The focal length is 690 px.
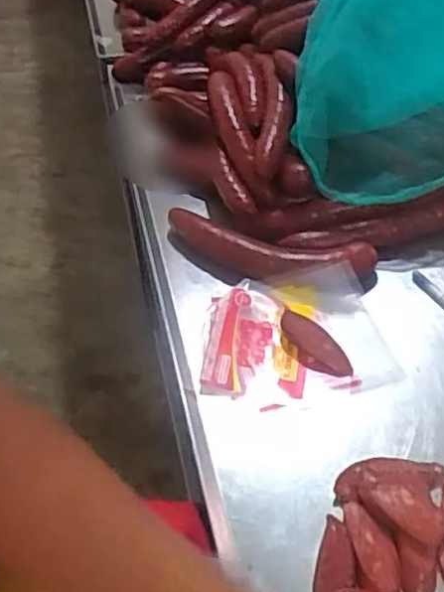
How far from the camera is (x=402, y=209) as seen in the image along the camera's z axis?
836mm

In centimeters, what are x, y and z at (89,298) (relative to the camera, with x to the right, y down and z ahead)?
(-33.8, 0.3, 180.9)

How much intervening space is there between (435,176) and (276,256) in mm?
221

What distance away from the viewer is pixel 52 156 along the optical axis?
7.060 feet

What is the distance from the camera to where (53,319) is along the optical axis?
5.864ft

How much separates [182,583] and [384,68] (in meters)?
0.649

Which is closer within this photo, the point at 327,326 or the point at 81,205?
the point at 327,326

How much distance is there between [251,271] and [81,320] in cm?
102.7

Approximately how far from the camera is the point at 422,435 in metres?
0.688

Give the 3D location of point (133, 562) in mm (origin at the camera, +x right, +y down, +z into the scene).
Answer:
(-56, 172, 464)

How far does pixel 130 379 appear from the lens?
1676 millimetres

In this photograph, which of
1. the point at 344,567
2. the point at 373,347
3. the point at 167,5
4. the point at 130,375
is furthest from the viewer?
the point at 130,375

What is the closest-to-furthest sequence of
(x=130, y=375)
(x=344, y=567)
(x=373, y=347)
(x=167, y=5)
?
(x=344, y=567) → (x=373, y=347) → (x=167, y=5) → (x=130, y=375)

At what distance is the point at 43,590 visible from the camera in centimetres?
46.7

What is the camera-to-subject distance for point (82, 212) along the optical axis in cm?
204.9

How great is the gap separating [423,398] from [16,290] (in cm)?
135.0

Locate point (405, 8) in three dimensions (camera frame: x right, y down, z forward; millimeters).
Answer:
(243, -381, 873)

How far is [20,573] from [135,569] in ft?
0.238

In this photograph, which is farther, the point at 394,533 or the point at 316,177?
the point at 316,177

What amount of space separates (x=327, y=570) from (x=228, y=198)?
455 mm

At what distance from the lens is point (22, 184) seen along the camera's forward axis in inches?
82.48

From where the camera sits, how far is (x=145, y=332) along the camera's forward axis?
1.715 m

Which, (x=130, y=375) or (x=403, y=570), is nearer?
(x=403, y=570)
